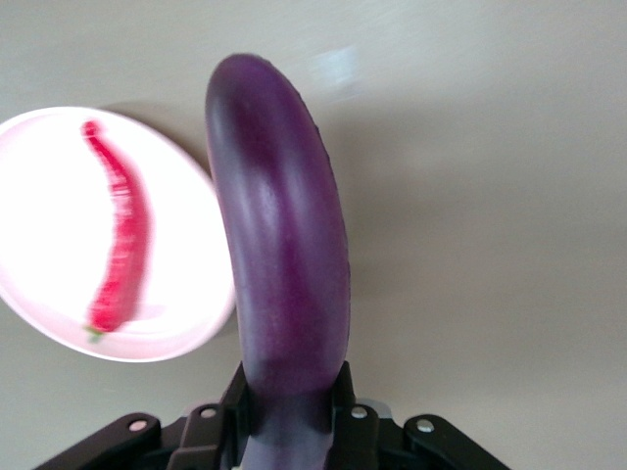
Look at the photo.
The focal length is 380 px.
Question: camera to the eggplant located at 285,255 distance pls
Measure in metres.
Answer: Approximately 0.113 m

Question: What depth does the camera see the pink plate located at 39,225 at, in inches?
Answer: Approximately 11.3 in

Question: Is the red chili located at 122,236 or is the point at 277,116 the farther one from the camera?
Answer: The red chili located at 122,236

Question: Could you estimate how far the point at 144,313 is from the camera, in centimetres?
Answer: Approximately 31.0 cm

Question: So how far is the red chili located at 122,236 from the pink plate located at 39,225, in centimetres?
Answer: Approximately 7.0 cm

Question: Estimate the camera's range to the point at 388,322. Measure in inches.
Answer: Approximately 11.8 in

